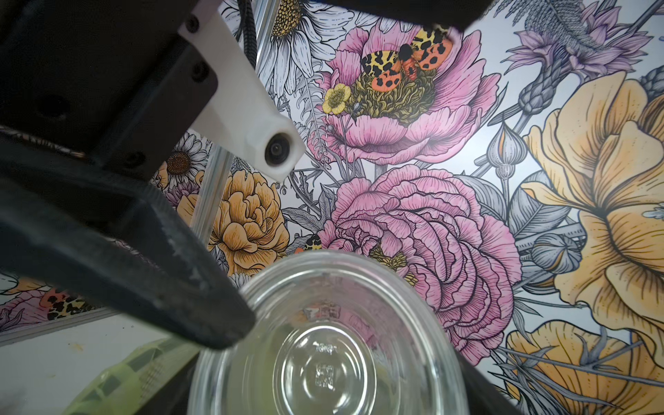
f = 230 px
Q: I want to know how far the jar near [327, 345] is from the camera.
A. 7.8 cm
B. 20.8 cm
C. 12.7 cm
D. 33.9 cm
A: A. 7.8 cm
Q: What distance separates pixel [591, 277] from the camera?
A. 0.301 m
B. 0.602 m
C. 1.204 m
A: A. 0.301 m
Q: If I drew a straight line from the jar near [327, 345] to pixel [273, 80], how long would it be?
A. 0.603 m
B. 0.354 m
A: A. 0.603 m
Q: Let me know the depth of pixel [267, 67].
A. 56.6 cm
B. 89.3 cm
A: A. 56.6 cm
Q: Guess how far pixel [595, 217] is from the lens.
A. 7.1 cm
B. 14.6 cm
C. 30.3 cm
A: C. 30.3 cm
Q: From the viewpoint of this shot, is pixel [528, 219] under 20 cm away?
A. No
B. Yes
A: A. No
